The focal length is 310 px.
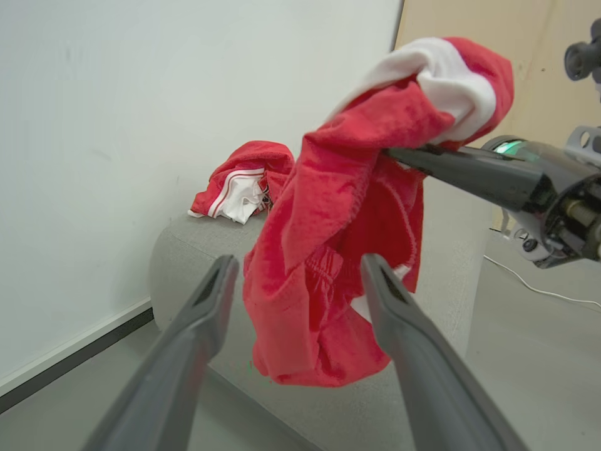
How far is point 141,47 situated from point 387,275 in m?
0.658

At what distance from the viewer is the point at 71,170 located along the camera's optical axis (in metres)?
0.519

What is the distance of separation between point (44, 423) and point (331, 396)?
549 millimetres

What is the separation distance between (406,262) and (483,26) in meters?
1.562

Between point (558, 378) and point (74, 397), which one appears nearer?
point (74, 397)

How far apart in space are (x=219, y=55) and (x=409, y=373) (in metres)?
0.798

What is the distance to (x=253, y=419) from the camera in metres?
0.587

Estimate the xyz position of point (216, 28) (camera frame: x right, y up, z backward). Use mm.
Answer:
(-186, 434, -677)

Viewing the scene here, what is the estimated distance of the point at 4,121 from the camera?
0.421m

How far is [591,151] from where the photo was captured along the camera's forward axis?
0.178m

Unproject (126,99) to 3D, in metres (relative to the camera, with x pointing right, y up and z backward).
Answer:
(-0.326, 0.235, -0.563)

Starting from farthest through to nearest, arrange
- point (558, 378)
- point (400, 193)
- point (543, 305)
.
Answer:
point (543, 305) > point (558, 378) > point (400, 193)

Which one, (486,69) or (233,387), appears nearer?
(486,69)

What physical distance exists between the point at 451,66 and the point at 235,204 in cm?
44.7

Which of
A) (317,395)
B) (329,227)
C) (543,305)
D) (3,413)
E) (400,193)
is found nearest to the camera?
(329,227)

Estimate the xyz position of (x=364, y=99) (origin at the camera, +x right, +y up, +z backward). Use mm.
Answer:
(31, 62, -153)

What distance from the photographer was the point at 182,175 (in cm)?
72.7

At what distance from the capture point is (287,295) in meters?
0.155

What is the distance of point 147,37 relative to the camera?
1.835 ft

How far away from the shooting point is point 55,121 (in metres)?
0.477

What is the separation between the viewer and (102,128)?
1.778 feet

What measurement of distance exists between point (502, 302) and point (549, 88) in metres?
0.880

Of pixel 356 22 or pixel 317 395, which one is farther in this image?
pixel 356 22
